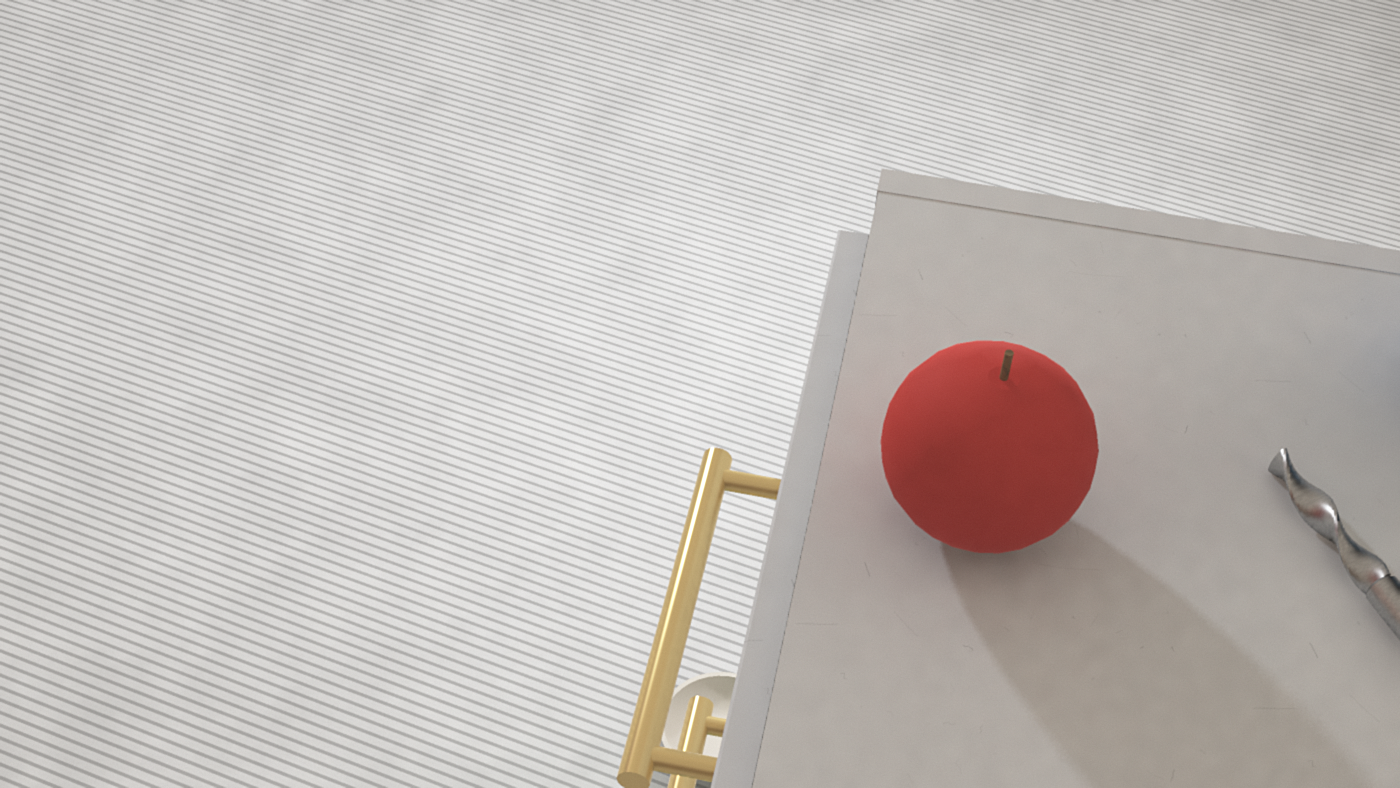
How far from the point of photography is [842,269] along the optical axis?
676 millimetres

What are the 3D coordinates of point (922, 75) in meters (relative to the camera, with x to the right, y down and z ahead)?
(0.205, -0.294, 1.787)

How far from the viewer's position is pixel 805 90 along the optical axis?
176.5cm

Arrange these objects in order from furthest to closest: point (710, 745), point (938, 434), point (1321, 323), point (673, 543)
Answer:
point (673, 543) → point (710, 745) → point (1321, 323) → point (938, 434)

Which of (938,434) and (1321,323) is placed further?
(1321,323)

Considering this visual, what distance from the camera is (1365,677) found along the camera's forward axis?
0.548 meters

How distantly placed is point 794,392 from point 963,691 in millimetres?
970

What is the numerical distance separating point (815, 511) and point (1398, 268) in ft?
0.770

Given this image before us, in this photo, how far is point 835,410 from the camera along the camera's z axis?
0.611 metres

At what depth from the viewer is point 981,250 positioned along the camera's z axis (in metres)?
0.665

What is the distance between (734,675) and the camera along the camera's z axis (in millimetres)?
1293

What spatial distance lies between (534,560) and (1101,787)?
893mm

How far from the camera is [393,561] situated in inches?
54.30

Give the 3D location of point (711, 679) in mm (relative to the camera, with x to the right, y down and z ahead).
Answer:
(8, 190, 1293)

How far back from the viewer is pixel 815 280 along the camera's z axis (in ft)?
5.230

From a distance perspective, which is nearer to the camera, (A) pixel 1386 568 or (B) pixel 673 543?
(A) pixel 1386 568

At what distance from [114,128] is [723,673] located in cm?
78.2

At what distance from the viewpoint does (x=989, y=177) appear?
1.691m

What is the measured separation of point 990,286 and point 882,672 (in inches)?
6.49

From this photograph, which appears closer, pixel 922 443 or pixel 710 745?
pixel 922 443

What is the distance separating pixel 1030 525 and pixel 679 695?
2.513 feet

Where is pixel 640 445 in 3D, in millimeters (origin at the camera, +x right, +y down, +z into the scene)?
(-45, 39, 1463)

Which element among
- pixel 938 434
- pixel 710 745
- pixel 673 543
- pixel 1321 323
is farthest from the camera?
pixel 673 543
